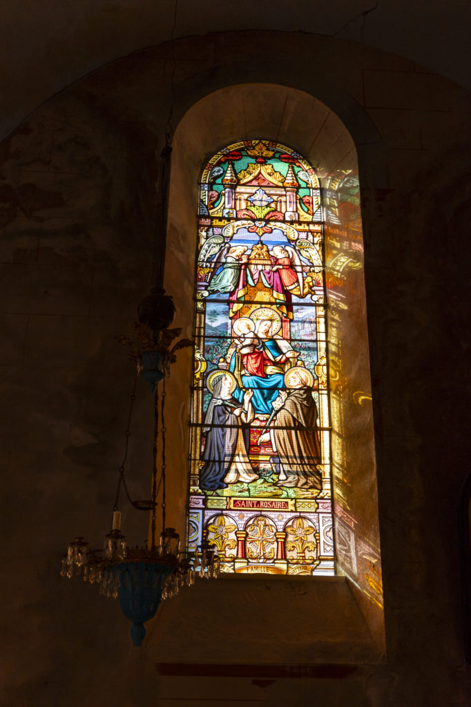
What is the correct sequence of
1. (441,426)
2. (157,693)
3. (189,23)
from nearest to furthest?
(157,693)
(441,426)
(189,23)

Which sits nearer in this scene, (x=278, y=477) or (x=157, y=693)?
(x=157, y=693)

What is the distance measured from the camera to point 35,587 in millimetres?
4926

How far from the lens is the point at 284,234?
22.4 feet

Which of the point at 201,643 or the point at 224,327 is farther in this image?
the point at 224,327

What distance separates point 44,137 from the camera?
6375 mm

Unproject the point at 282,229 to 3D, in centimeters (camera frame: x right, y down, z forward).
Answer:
(41, -110, 684)

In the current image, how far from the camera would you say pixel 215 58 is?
6.73 m

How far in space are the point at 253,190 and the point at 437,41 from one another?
202 centimetres

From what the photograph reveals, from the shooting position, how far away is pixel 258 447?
19.5ft

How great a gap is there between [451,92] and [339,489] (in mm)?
3591

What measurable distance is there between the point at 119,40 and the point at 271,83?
134 cm

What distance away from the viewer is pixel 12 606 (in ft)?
16.0

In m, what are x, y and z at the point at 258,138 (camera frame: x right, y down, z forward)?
(0.22, -2.04, 7.29)

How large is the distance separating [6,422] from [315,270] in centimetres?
290

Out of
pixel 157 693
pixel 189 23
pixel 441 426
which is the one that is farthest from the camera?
pixel 189 23

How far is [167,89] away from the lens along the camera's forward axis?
21.5ft

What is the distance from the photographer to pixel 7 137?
6.37m

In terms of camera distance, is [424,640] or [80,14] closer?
[424,640]

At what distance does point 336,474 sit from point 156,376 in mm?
2451

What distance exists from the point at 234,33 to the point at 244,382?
10.3 ft

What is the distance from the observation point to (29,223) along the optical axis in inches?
237

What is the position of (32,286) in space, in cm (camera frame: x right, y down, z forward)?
(-154, -51, 582)
